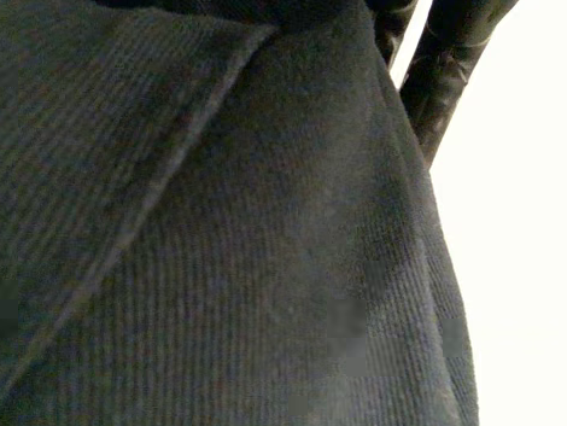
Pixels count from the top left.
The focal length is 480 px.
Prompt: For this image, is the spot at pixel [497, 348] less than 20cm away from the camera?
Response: No

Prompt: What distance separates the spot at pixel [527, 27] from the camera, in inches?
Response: 21.2in

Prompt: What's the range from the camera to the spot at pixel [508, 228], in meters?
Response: 0.484m

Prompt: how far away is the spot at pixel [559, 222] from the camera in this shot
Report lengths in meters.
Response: 0.482m

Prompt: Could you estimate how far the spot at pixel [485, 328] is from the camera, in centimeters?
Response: 46.2cm

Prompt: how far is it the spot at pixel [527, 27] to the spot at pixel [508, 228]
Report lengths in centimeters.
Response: 23.3cm

